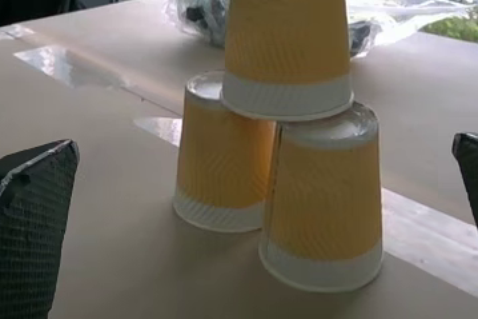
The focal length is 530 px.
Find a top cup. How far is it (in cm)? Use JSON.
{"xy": [288, 36], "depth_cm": 25.3}
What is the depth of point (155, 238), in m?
0.32
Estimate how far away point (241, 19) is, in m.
0.26
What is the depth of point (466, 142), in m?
0.10
